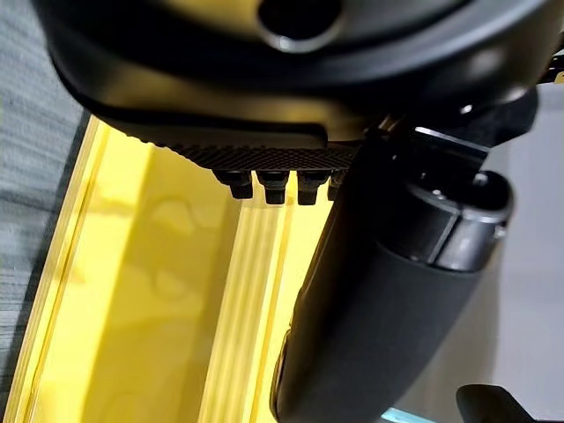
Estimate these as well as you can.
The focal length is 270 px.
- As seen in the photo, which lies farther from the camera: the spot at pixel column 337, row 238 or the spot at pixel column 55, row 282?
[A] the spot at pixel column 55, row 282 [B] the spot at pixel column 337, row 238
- A
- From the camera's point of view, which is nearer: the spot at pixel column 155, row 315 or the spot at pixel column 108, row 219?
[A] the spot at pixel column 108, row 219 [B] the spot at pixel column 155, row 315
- A
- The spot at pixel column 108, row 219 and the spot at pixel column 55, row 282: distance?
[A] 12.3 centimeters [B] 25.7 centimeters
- A
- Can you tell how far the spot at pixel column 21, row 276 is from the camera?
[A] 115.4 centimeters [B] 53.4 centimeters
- B
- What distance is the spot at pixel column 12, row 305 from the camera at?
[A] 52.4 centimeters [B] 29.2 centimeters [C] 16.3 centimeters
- A
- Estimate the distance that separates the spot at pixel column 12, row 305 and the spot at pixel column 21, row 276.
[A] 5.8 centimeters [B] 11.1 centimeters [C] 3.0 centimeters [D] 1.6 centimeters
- A
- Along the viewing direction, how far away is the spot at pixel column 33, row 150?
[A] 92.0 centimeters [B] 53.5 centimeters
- B
